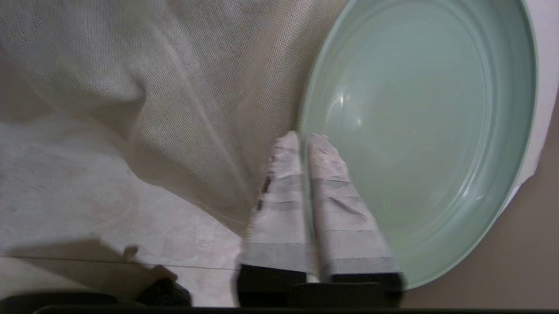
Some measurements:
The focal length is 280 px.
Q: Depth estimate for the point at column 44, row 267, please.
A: 0.515 metres
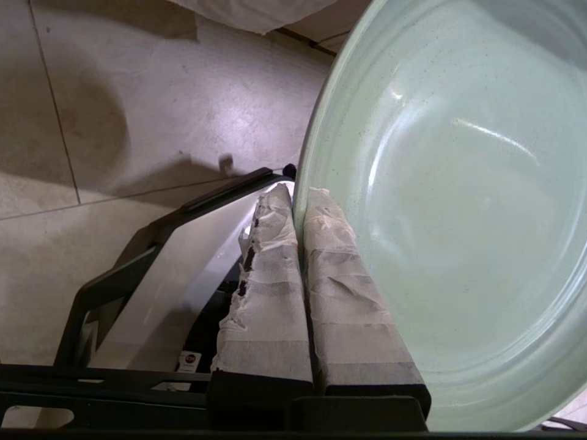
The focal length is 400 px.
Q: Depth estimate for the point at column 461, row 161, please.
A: 0.170 metres
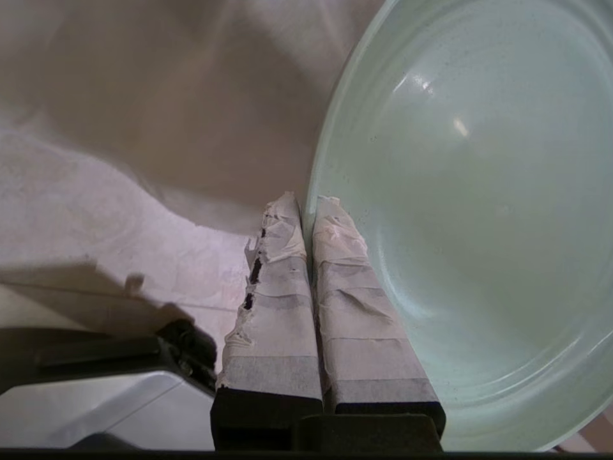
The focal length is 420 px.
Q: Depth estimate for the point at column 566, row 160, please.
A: 0.178 metres
